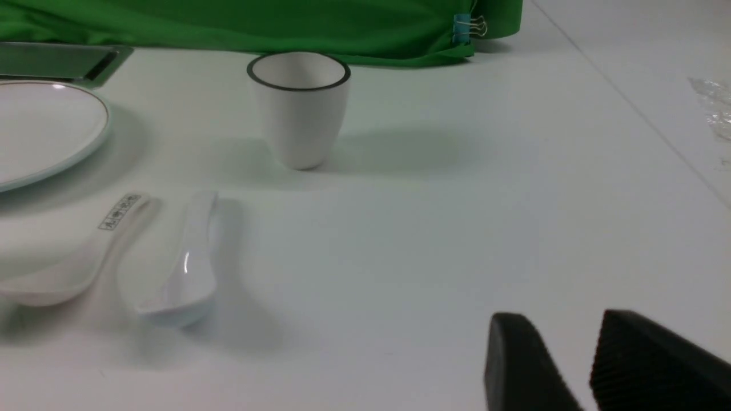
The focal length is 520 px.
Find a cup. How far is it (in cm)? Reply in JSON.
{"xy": [308, 101], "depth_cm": 37.2}
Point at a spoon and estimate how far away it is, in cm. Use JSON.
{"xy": [47, 287], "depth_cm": 29.8}
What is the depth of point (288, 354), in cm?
28.2
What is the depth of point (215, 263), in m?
0.33
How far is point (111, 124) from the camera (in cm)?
42.2
